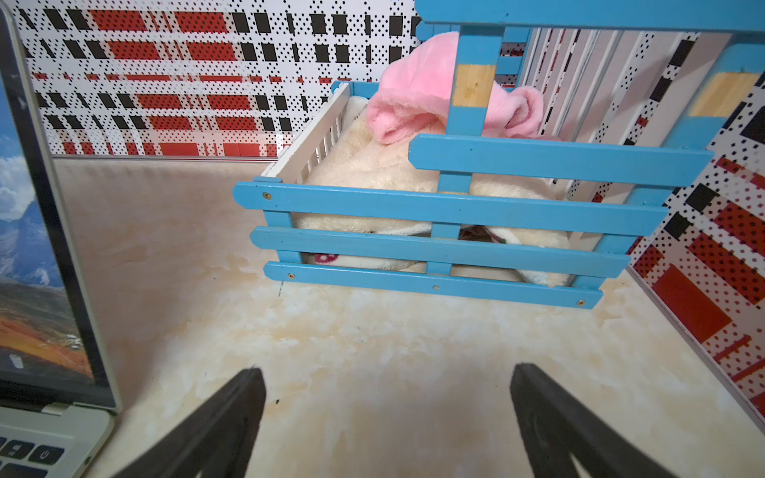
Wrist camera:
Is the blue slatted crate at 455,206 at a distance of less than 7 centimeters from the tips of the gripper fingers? No
